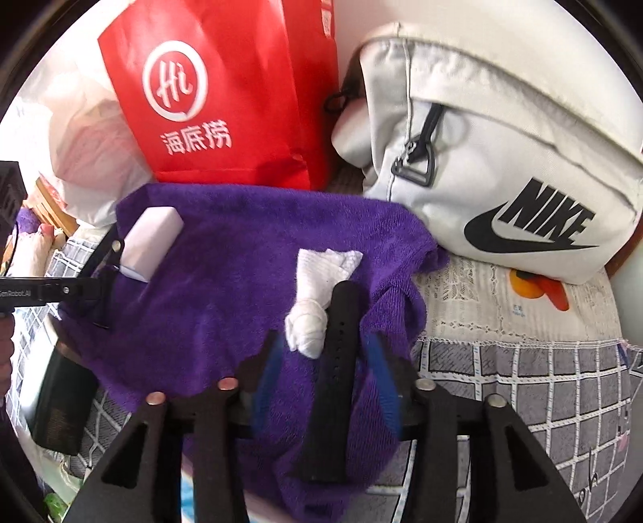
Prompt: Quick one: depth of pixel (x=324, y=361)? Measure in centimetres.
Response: Somewhere near 13.7cm.

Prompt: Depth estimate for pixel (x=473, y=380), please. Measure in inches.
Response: I'd estimate 5.3in.

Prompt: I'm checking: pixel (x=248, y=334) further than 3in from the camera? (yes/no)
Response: Yes.

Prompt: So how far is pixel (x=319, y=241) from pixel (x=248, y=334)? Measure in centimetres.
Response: Straight line: 9.4cm.

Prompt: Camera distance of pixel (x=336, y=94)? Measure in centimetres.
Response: I'd estimate 19.1cm.

